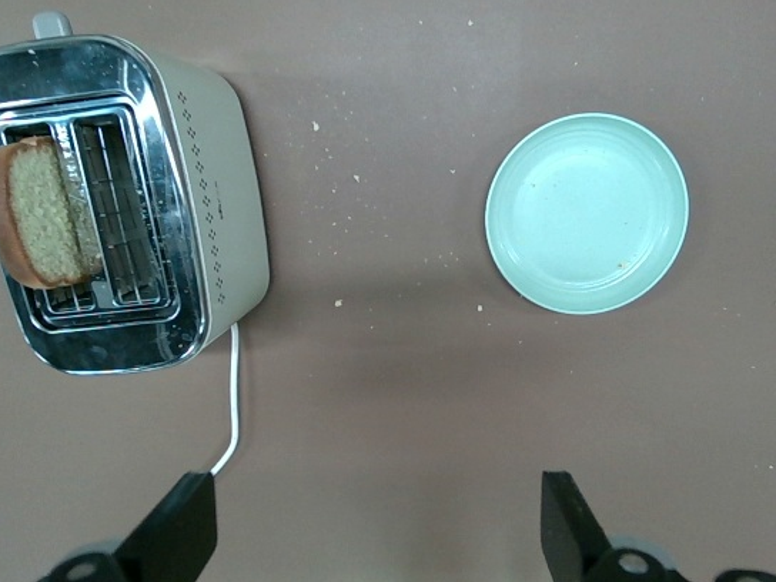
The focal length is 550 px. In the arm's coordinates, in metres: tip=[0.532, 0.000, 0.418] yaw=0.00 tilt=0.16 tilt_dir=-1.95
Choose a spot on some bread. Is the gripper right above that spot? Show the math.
Bread: at (34, 221)
Where the gripper would land: (430, 236)
Gap right in the image ≈ -0.261 m
Gap up in the image ≈ 0.050 m
Image right, in the arm's axes = (cos(yaw), sin(yaw)) = (cos(0.00), sin(0.00)) = (1.000, 0.000)
Image up, in the arm's axes = (-sin(yaw), cos(yaw)) = (0.000, 1.000)
Move = gap right × image right + gap up × image up = -0.261 × (1.000, 0.000) + 0.050 × (0.000, 1.000) = (-0.261, 0.050) m
Target = tip + move = (0.532, 0.000) + (-0.261, 0.050) = (0.271, 0.050) m
Distance to move = √((-0.261)² + 0.050²) = 0.266 m
Lined up (within 0.02 m)? 0.266 ≥ 0.02, so no
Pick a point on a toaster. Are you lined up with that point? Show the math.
Toaster: at (149, 133)
Where the gripper would land: (430, 236)
Gap right in the image ≈ -0.190 m
Gap up in the image ≈ 0.107 m
Image right, in the arm's axes = (cos(yaw), sin(yaw)) = (cos(0.00), sin(0.00)) = (1.000, 0.000)
Image up, in the arm's axes = (-sin(yaw), cos(yaw)) = (0.000, 1.000)
Move = gap right × image right + gap up × image up = -0.190 × (1.000, 0.000) + 0.107 × (0.000, 1.000) = (-0.190, 0.107) m
Target = tip + move = (0.532, 0.000) + (-0.190, 0.107) = (0.342, 0.107) m
Distance to move = √((-0.190)² + 0.107²) = 0.218 m
Lined up (within 0.02 m)? 0.218 ≥ 0.02, so no
